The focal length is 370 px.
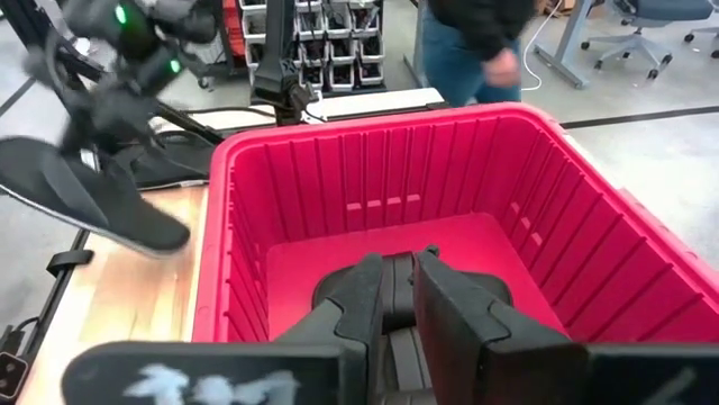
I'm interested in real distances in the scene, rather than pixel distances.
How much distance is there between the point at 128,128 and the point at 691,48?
4.868m

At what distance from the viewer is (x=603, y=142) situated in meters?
2.391

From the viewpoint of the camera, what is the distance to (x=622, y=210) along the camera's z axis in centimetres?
38.1

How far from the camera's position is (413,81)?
292.4 cm

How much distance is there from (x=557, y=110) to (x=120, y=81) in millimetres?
2913

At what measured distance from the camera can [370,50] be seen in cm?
256.7

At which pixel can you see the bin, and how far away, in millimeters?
(472, 146), 536 millimeters

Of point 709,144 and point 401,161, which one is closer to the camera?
point 401,161

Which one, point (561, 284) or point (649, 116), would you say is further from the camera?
point (649, 116)

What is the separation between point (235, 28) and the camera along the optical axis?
2690 mm

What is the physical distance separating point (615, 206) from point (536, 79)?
312.9 centimetres

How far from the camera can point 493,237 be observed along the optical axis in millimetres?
601

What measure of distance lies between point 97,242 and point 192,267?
0.189 meters

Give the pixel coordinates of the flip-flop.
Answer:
(96,203)

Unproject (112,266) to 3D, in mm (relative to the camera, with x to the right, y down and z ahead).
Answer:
(-394, 95, 571)

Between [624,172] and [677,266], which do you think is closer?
[677,266]

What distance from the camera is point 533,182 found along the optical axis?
1.706 ft

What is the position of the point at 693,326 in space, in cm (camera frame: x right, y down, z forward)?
(29.8, 10.8, 32.1)

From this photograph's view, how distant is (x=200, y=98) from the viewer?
2.742m
